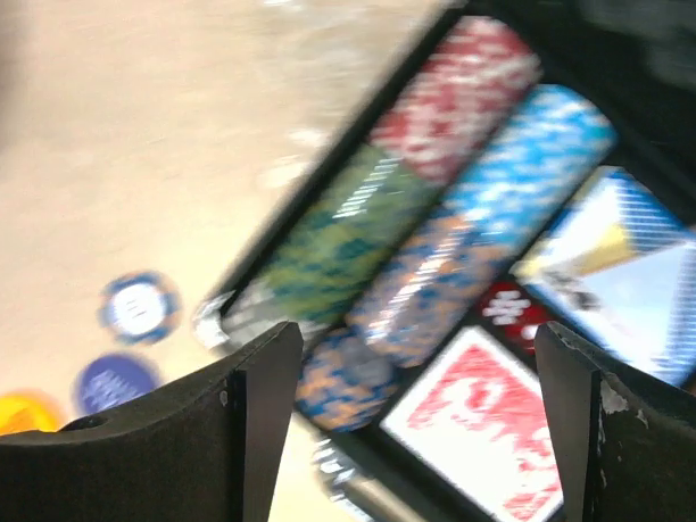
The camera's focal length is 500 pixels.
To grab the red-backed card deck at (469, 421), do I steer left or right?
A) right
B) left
A) right
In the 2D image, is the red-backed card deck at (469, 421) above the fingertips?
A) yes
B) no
B) no
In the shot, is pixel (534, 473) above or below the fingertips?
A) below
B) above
A) below
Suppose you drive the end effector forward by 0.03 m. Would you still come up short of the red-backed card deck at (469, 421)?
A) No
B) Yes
A) No
